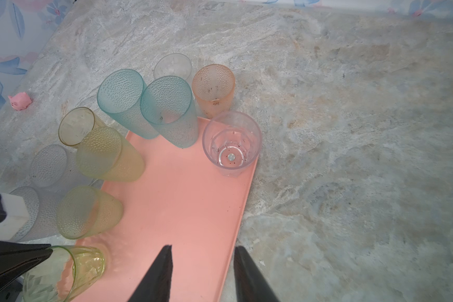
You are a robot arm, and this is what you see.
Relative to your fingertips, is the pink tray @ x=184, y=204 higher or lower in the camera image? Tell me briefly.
In the camera image, the pink tray @ x=184, y=204 appears higher than the fingertips.
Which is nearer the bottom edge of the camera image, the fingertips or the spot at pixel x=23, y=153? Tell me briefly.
The fingertips are closer to the bottom edge than the spot at pixel x=23, y=153.
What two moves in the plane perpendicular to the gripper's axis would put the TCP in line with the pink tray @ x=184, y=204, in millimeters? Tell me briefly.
You'd move 32 mm to the left and 131 mm down.
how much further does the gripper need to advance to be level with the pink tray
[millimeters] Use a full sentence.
For the fingertips to be even with the pink tray, the arm must advance 188 mm.
